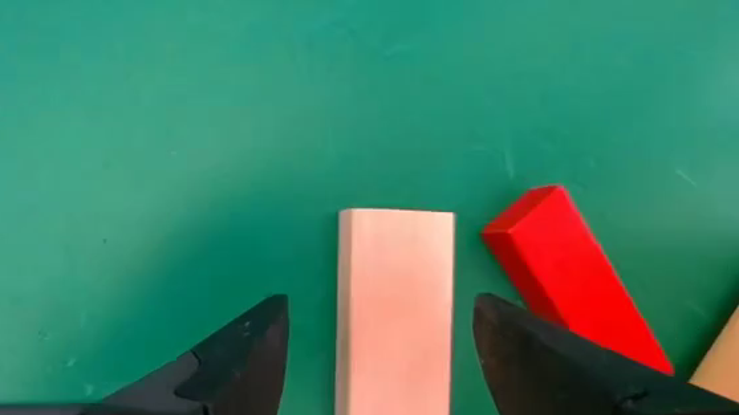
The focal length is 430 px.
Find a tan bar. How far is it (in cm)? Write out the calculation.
Position in the image: (396, 330)
Opposite edges: (337, 342), (451, 345)
Span in pixels = √((451 - 337)² + (345 - 342)²) = 114 px
Physical span ≈ 3.1 cm
Distance from the camera = focal length × physical span / span in pixels = 430 × 3.1 / 114 = 11.7 cm
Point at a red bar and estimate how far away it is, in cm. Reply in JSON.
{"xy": [569, 271], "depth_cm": 12.8}
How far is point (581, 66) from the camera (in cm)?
14.0
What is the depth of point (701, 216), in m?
0.156
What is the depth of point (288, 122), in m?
0.117
